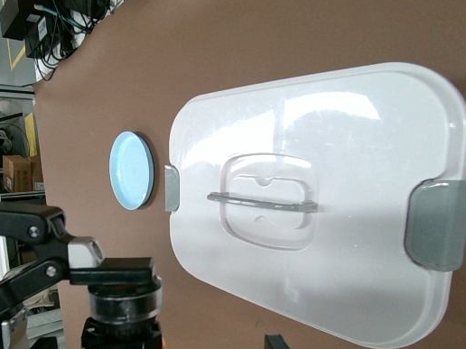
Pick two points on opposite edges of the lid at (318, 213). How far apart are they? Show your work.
Real span ≈ 23.7 cm
Edges: (318, 74), (318, 327)
Apparent span = 327 - 74 = 253 px
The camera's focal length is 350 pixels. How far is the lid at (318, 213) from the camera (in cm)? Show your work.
Depth = focal length * real span / apparent span = 350 * 23.7 / 253 = 32.8 cm
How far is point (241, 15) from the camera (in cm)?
54.0
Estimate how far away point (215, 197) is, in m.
0.399
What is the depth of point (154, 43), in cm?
71.5
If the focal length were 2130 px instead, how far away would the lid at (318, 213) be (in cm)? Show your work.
Depth = focal length * real span / apparent span = 2130 * 23.7 / 253 = 199.5 cm
